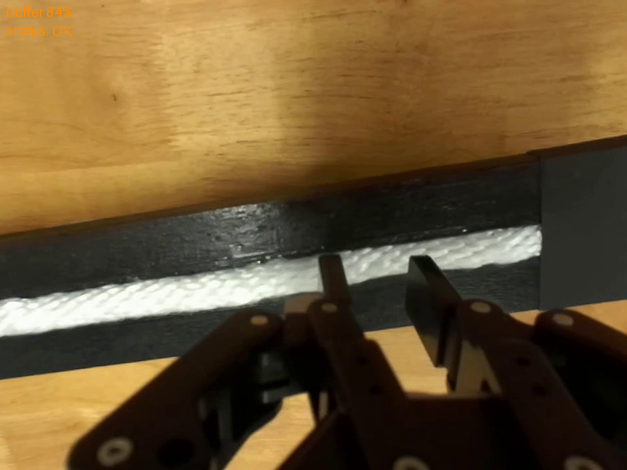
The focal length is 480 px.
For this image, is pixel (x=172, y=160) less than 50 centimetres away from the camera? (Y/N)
Y
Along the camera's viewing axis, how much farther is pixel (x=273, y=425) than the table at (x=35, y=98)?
7.9 centimetres
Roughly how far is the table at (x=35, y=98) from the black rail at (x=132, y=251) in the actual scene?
9.9 centimetres
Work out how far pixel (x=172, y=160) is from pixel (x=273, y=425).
18.0 centimetres
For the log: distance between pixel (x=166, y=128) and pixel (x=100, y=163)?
4.0 centimetres
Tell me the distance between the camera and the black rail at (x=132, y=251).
20.0 centimetres
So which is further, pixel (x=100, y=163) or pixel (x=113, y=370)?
Pixel (x=113, y=370)
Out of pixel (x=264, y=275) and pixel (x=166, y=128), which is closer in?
Pixel (x=264, y=275)
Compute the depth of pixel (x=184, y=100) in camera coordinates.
23.0 centimetres
